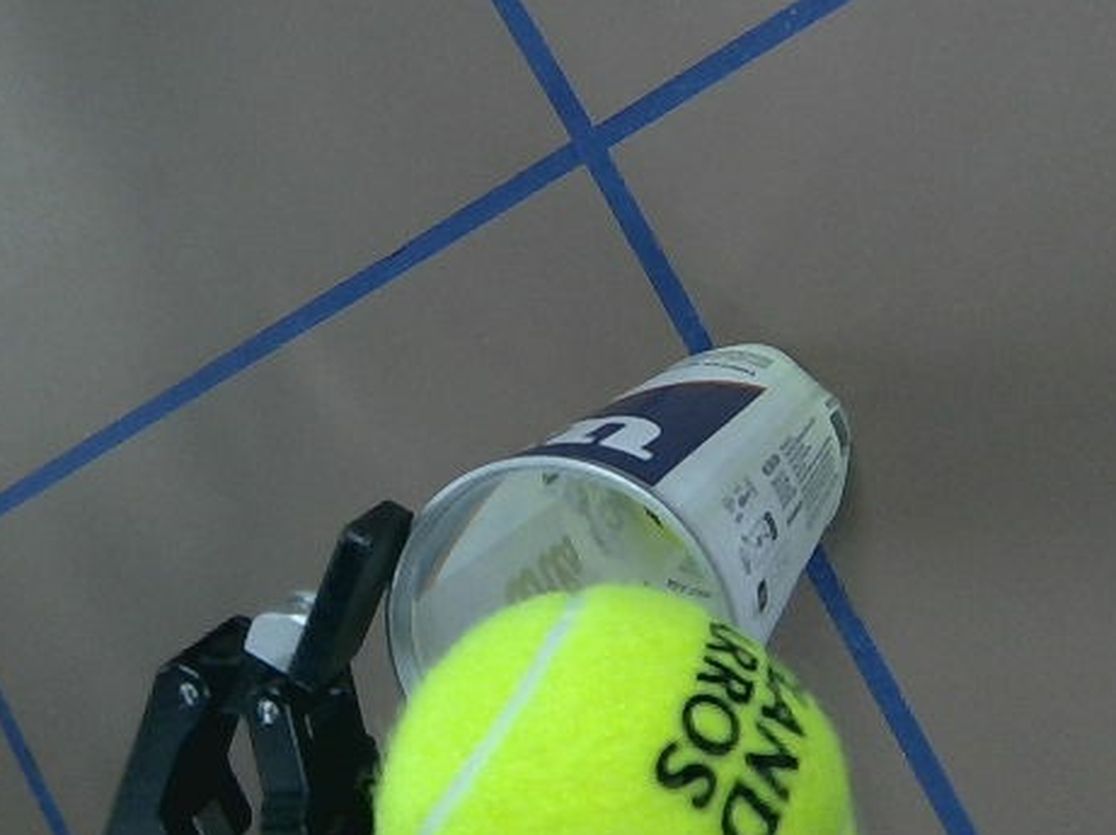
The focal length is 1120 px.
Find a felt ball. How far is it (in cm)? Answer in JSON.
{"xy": [601, 741], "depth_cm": 13.0}
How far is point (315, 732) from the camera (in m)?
0.253
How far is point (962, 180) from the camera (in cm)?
38.1
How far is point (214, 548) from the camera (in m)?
0.497
